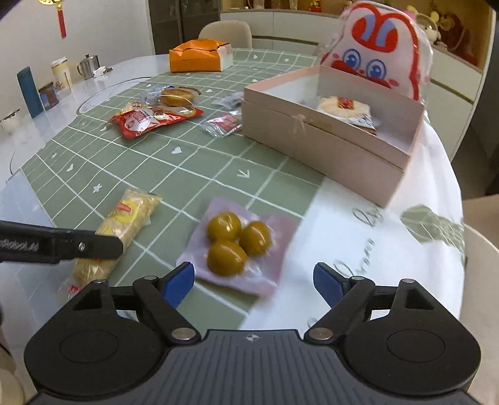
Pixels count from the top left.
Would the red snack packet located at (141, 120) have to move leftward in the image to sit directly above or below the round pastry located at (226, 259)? no
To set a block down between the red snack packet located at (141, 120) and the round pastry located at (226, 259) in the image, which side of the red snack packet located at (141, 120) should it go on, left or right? right
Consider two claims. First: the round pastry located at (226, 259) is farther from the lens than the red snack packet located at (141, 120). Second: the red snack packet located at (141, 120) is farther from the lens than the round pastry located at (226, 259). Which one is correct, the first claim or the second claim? the second claim
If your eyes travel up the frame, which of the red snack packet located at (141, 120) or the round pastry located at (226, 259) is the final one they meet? the red snack packet
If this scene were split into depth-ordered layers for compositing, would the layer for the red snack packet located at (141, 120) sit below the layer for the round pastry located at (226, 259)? yes
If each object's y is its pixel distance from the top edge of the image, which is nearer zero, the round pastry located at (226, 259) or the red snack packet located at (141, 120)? the red snack packet
